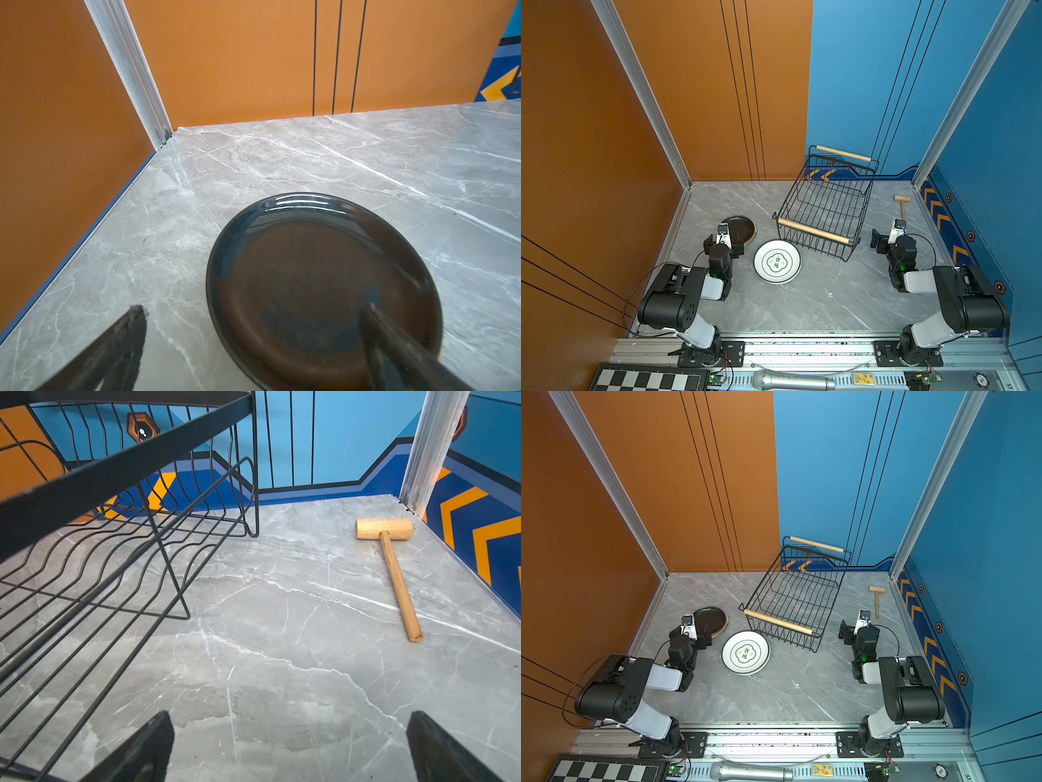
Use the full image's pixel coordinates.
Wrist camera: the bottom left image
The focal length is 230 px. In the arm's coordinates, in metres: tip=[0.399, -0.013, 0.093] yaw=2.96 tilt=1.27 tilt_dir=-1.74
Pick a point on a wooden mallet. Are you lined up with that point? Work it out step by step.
Wooden mallet: at (395, 562)
Spot straight below the gripper: (294, 771)
Offset right in the picture ≈ 0.120 m
Offset up in the picture ≈ 0.184 m
Picture right, in the arm's axes = (cos(yaw), sin(yaw)) = (cos(2.96), sin(2.96)) = (-0.984, 0.181)
Picture up, in the arm's axes = (-sin(yaw), cos(yaw)) = (-0.181, -0.984)
Move = offset right · picture right + offset up · picture up = 0.120 · (-0.984, 0.181) + 0.184 · (-0.181, -0.984) = (-0.151, -0.159) m
New position = tip + move = (0.399, -0.013) + (-0.151, -0.159) = (0.248, -0.172) m
Length of the move = √((-0.151)² + (-0.159)²) = 0.219 m
Lined up (within 0.02 m)? 0.219 ≥ 0.02, so no
